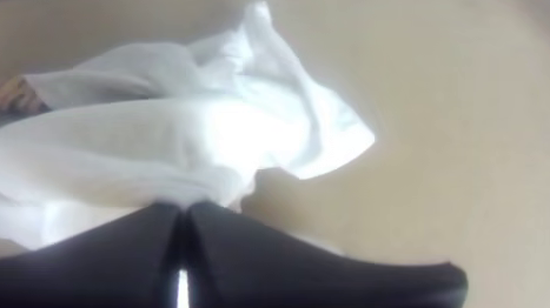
Question: Quick one: depth of the surface at (481, 283)?
Answer: 24.9 cm from the camera.

Question: What is the depth value of the surface at (529, 121)?
Answer: It's about 28.6 cm away.

Question: How far from the camera would you say the surface at (508, 114) is?
Answer: Somewhere near 29.5 cm.

Question: depth from camera for the surface at (20, 51)
Answer: It's 50.7 cm away.

Question: Please compare the surface at (117, 12) and the surface at (458, 95) and say which is nearer to the camera.
Answer: The surface at (458, 95).

Question: Quick one: depth of the surface at (416, 236)?
Answer: The depth is 27.7 cm.

Question: So how far is the surface at (416, 236) from the surface at (508, 114)?
Answer: It's about 12.7 cm.

